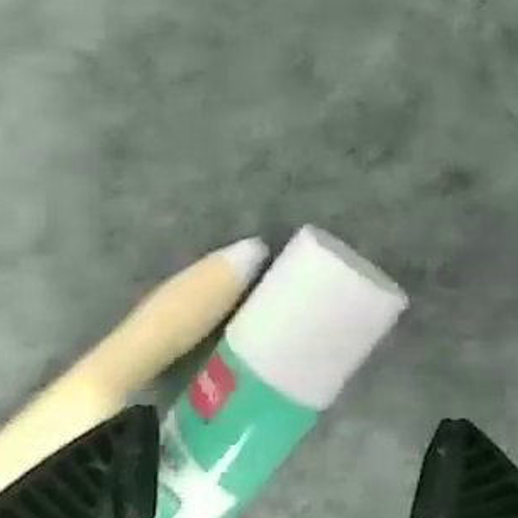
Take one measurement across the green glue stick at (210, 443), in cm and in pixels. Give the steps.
True size ~ 2.2 cm
Edge pixels: (166, 408), (263, 485)
Size in pixels = sqrt((263 - 166)**2 + (485 - 408)**2) = 124 px
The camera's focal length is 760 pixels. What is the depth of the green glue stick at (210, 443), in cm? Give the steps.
Depth = focal length * true size / size in pixels = 760 * 2.2 / 124 = 13.5 cm
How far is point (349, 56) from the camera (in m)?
0.123
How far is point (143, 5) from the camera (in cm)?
12.7
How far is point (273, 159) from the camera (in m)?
0.128
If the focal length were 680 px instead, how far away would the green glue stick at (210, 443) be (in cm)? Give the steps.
Depth = focal length * true size / size in pixels = 680 * 2.2 / 124 = 12.1 cm
